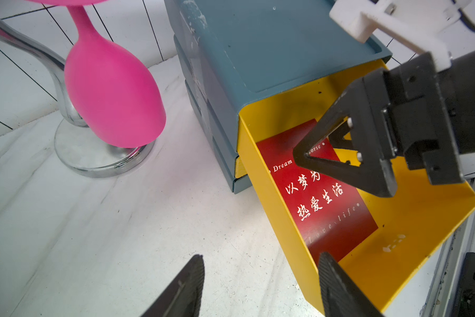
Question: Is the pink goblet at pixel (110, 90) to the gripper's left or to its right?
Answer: Left.

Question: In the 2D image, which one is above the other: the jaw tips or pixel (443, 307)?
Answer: The jaw tips.

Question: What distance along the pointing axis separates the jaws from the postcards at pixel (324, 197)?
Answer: 9.0 cm.

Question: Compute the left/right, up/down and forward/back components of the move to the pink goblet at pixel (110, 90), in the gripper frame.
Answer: Left: 12.6 cm, then up: 6.8 cm, then forward: 10.0 cm.

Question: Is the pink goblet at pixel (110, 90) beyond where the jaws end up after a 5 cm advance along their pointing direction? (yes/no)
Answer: Yes.

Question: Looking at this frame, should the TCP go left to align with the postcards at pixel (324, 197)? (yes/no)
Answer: No.

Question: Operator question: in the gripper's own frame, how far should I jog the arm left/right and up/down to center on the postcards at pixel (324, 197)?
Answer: Right: 7.3 cm, then down: 3.3 cm.

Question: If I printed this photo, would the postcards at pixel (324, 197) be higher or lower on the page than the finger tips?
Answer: Higher.

